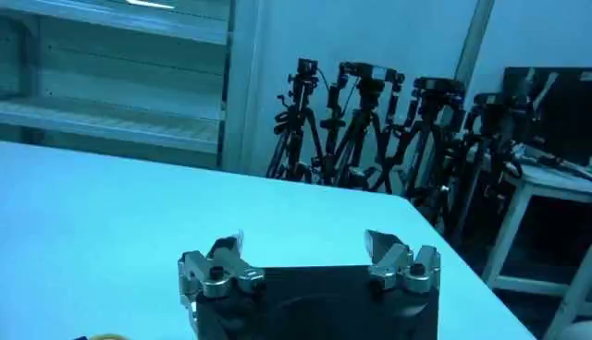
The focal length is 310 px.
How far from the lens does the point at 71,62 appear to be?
3.741ft
